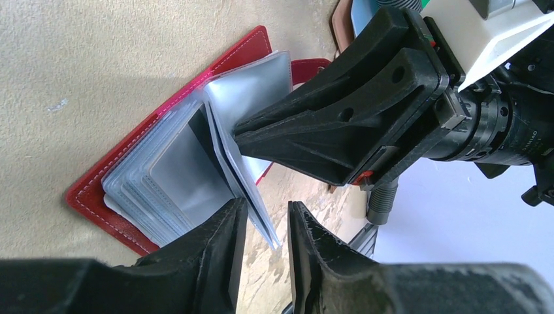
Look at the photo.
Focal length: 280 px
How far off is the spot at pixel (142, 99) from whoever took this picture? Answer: About 14.3 centimetres.
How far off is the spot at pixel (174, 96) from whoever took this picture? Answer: About 15.5 centimetres.
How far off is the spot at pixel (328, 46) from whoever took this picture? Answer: About 30.2 centimetres.
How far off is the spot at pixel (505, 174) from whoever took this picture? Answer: About 54.2 centimetres.
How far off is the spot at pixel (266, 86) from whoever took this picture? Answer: About 19.5 centimetres.
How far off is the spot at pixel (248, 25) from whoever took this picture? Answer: About 19.7 centimetres.
